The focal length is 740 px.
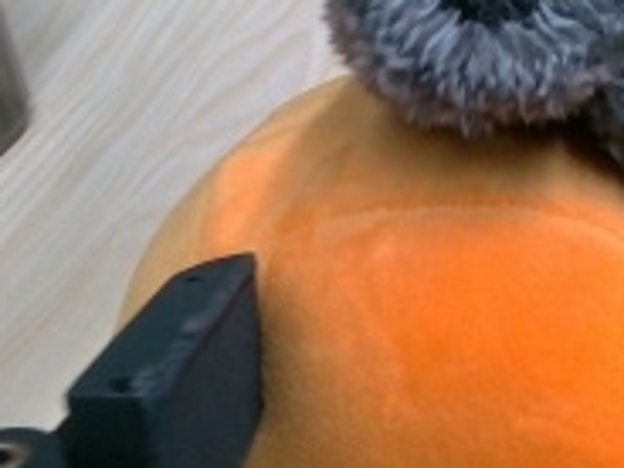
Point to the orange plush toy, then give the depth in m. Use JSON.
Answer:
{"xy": [473, 357], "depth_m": 0.079}

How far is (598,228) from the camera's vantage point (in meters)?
0.082

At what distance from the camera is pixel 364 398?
0.083 m

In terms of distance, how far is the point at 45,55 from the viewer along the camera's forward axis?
1.092ft

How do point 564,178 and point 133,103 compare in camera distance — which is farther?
point 133,103

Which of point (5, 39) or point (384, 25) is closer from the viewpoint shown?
point (384, 25)

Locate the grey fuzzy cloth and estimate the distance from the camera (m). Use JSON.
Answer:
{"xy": [557, 1], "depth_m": 0.083}

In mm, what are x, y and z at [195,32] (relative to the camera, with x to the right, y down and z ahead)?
(-50, -88, 337)

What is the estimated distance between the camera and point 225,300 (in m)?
0.084

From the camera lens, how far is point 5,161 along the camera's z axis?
0.951 feet

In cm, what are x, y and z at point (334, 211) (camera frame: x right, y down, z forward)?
(0.3, -0.3, 9.4)

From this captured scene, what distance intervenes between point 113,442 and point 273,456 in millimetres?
27

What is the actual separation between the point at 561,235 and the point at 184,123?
0.759 ft

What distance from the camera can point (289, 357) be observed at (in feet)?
0.295

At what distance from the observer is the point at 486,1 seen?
0.085m

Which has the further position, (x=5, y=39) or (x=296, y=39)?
(x=296, y=39)

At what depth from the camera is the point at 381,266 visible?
0.290 ft

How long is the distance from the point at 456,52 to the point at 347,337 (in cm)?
3.5
